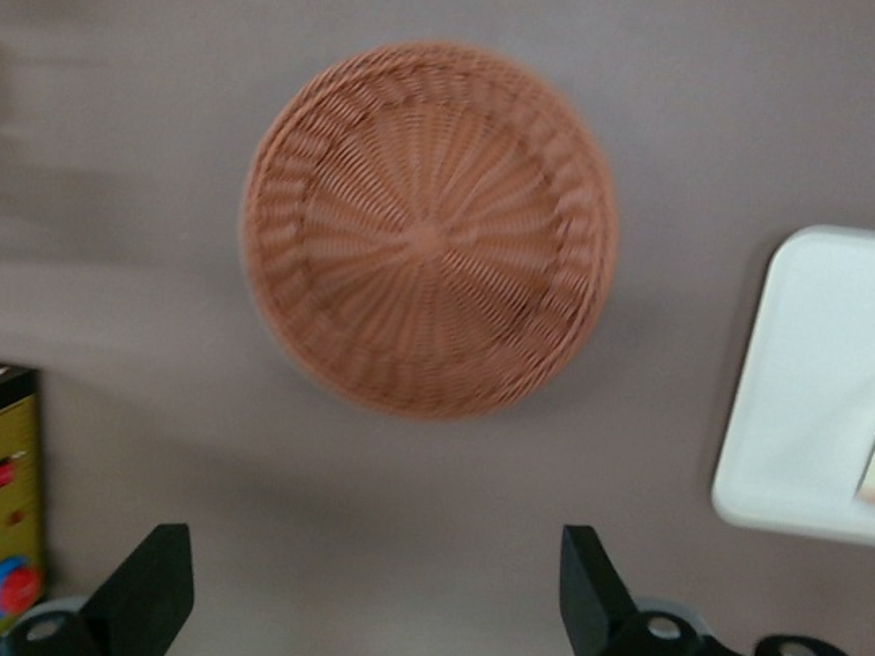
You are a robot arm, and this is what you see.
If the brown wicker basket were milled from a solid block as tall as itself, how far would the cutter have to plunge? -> 4.7 cm
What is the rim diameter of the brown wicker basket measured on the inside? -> 27.5 cm
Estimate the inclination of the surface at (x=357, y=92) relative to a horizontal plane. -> 58°
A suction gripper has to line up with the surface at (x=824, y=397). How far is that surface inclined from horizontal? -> 0°
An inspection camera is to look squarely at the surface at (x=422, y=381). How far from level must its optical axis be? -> 39°
